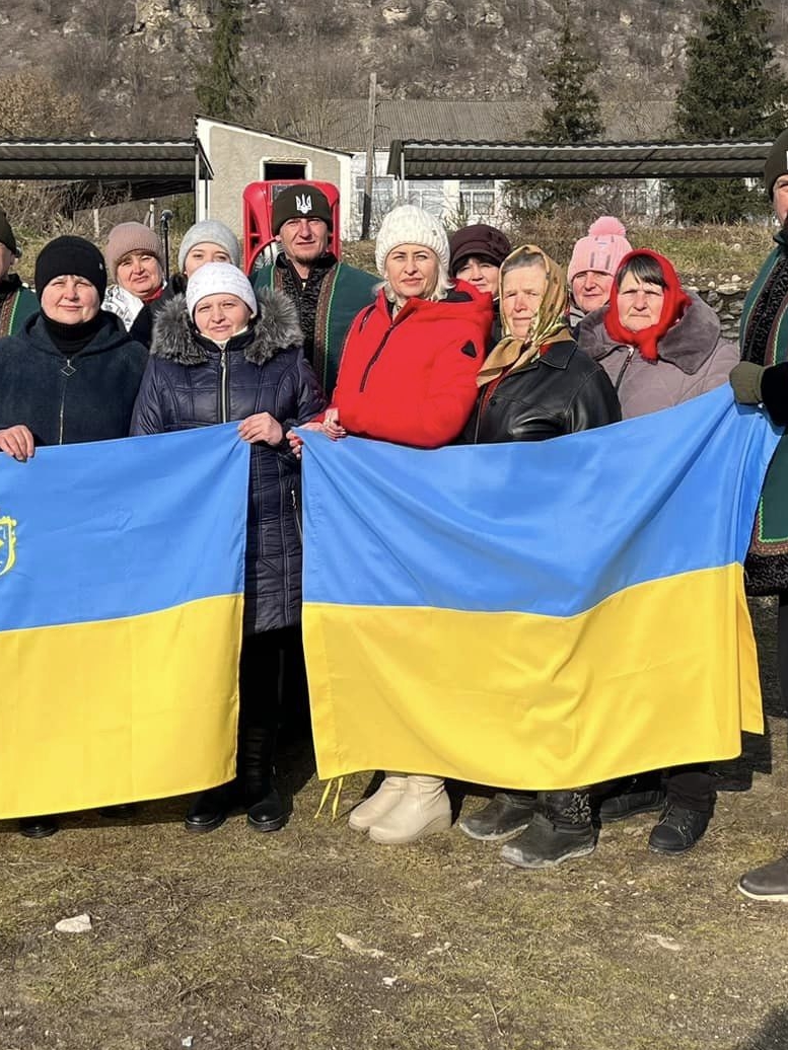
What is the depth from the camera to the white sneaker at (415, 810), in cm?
475.4
